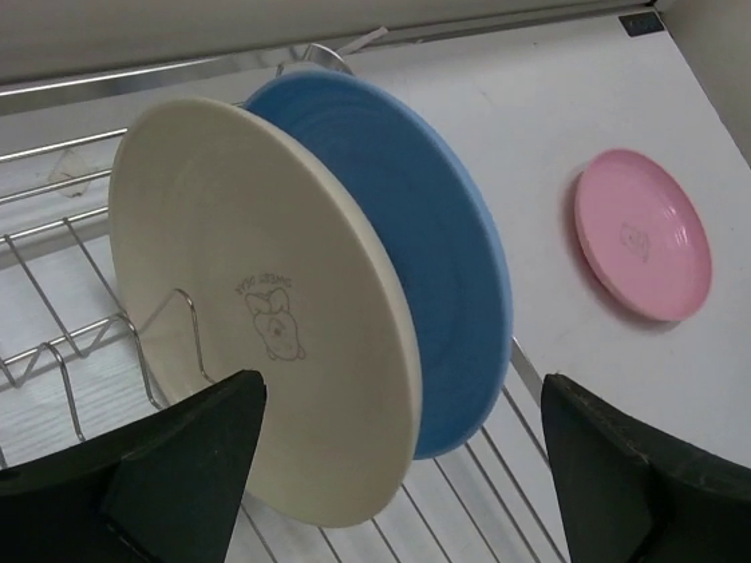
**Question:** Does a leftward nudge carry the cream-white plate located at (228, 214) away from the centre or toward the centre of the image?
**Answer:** Away from the centre

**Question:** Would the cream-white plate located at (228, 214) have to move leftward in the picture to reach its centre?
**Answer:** No

